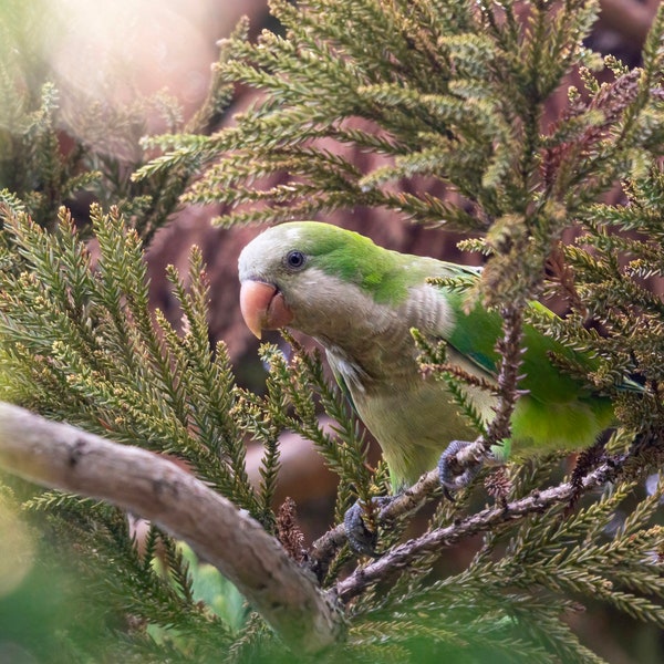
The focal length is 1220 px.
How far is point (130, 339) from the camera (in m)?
0.491
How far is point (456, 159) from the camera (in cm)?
38.8
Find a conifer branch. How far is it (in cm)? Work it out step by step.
Location: (471, 528)
Edge pixels: (334, 590), (622, 464)
Span in the image = √((622 - 334)² + (590 - 464)²) = 314 px
True span ≈ 12.2 cm
Depth = focal length · true span / span in the image = 1220 · 12.2 / 314 = 47.4 cm
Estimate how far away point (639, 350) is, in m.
0.448
